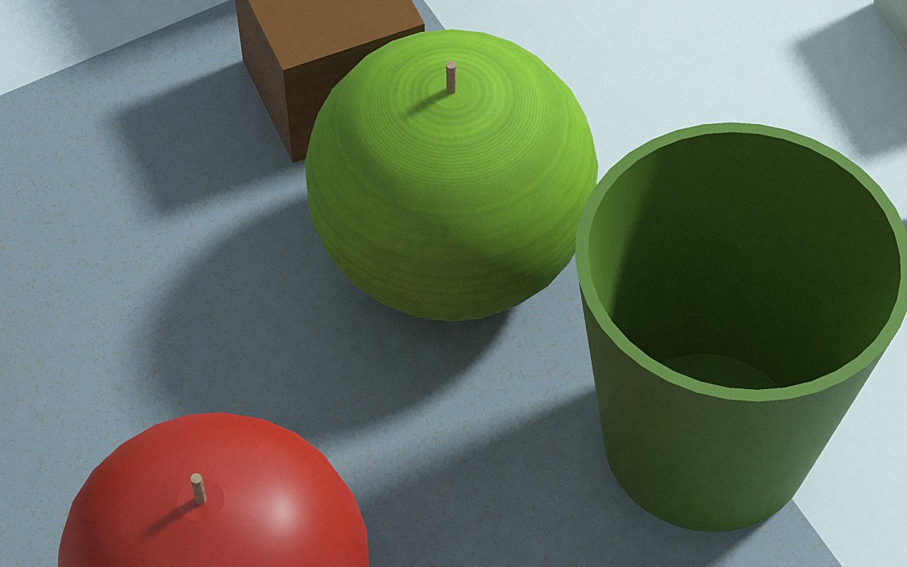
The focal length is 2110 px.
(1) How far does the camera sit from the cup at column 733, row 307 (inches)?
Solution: around 21.8 inches
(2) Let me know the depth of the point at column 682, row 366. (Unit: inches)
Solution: around 22.3 inches
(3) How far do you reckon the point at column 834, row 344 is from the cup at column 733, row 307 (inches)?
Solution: around 1.3 inches
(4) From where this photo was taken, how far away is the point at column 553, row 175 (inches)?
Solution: around 21.0 inches
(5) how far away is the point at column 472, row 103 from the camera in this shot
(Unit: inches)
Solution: around 20.9 inches
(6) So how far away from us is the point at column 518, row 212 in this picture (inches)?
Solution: around 20.9 inches
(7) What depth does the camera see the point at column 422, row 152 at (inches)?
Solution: around 20.7 inches
